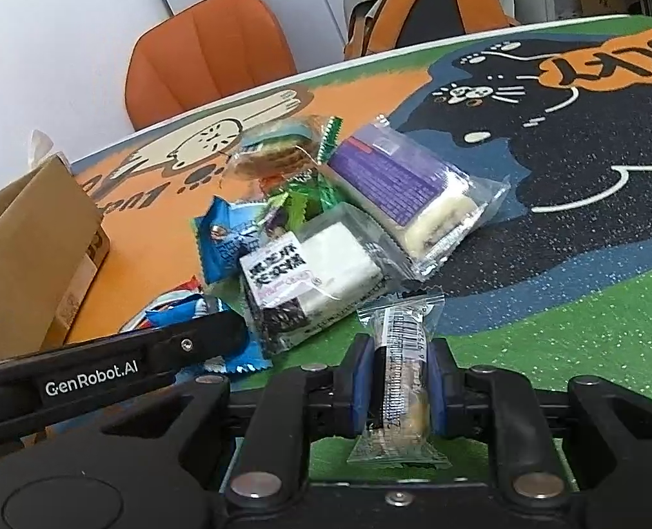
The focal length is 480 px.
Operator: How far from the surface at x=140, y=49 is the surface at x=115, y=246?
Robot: 1002 mm
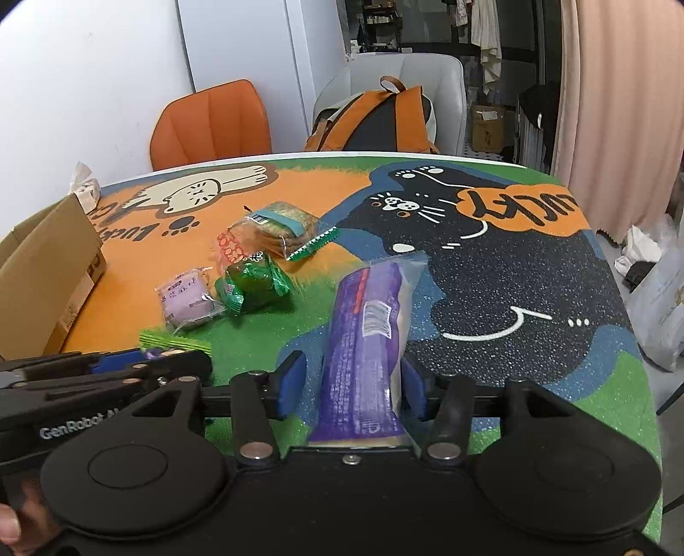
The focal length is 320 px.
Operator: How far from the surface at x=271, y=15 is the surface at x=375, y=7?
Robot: 2145 mm
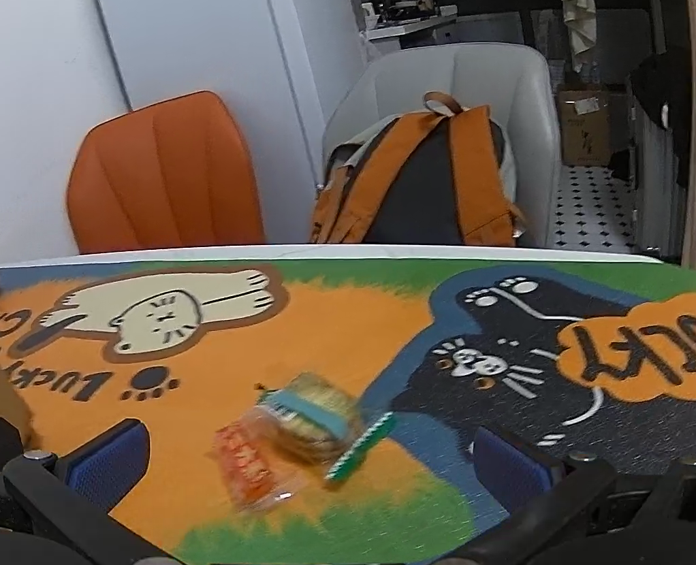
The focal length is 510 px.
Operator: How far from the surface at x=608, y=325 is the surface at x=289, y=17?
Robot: 957 mm
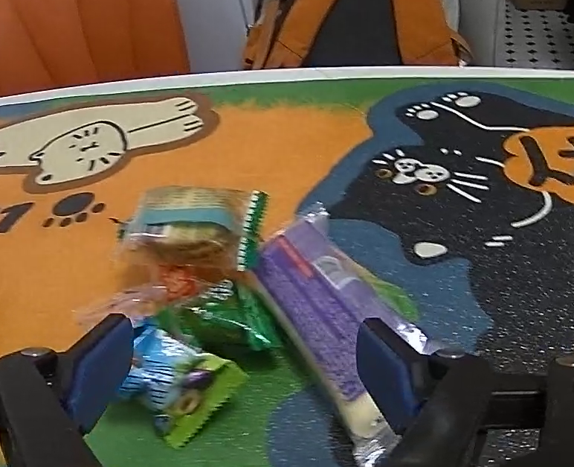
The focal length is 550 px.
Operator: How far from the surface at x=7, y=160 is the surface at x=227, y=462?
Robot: 437 mm
